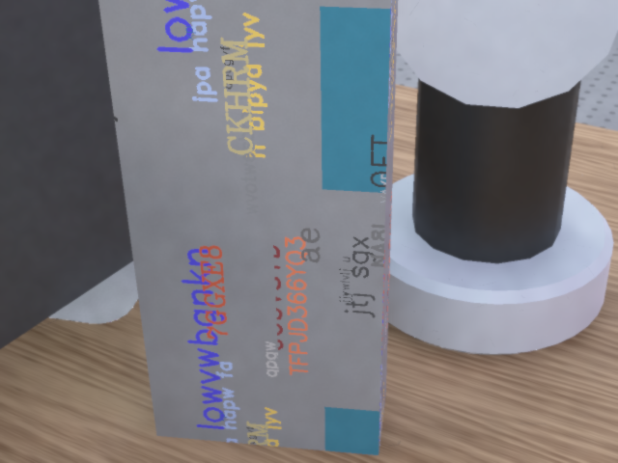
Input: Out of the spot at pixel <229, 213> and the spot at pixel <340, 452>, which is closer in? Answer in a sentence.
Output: In the depth comparison of the spot at pixel <229, 213> and the spot at pixel <340, 452>, the closer one is the spot at pixel <229, 213>.
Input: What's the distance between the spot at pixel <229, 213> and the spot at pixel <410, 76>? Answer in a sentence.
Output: Taking depth into account, the spot at pixel <229, 213> and the spot at pixel <410, 76> are 74.8 inches apart.
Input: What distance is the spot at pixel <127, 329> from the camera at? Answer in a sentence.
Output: The spot at pixel <127, 329> has a depth from the camera of 18.7 inches.
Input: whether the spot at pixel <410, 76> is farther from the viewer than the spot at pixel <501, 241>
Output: Yes.
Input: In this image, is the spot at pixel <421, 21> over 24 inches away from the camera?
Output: No.
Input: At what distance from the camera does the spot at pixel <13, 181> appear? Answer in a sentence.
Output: The photo places the spot at pixel <13, 181> at a depth of 17.3 inches.
